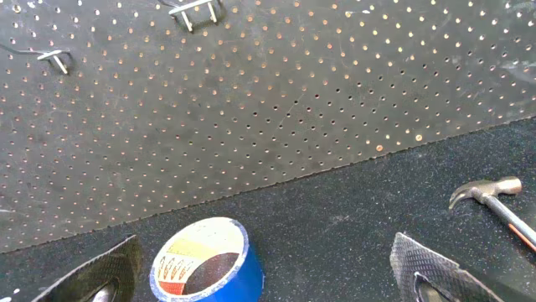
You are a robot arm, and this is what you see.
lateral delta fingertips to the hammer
Right by 7.8in.
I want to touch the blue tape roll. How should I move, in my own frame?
Left by 0.9in / down by 4.9in / forward by 2.7in.
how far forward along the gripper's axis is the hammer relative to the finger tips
5.4in.
